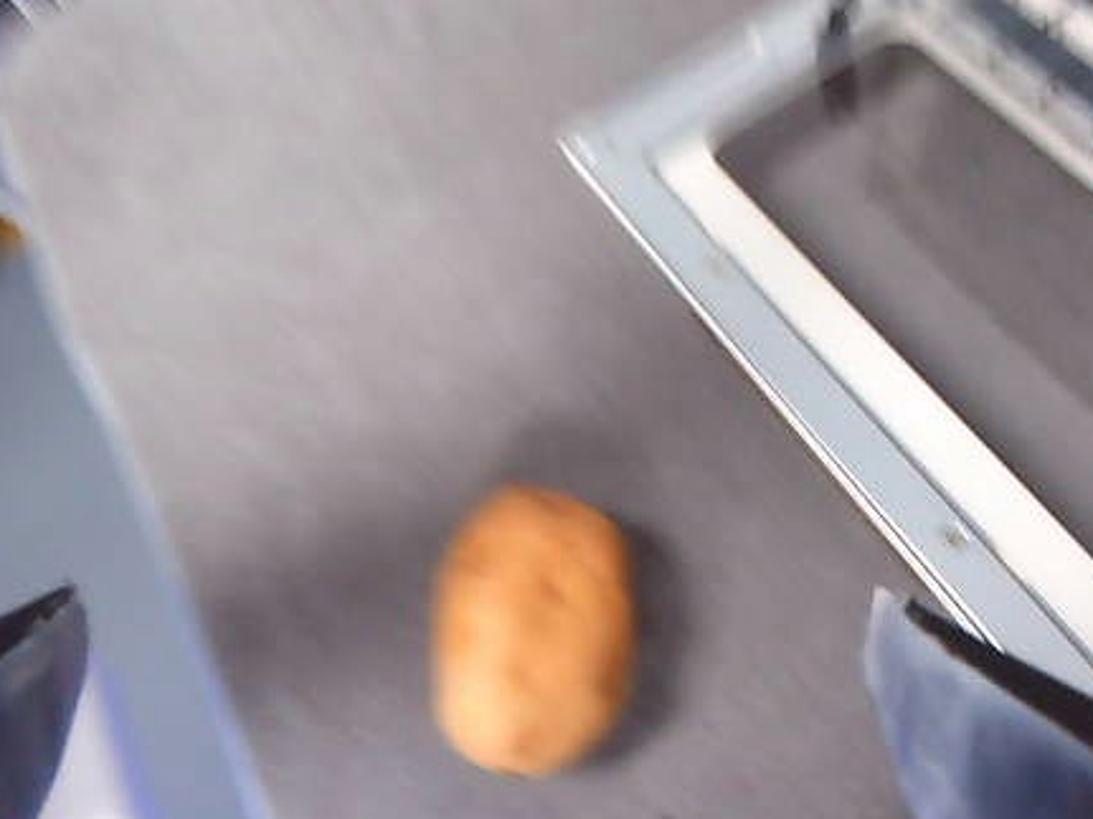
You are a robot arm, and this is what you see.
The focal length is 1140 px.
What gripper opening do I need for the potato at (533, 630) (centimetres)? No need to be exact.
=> approx. 7 centimetres
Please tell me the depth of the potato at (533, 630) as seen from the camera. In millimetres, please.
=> approx. 352 millimetres
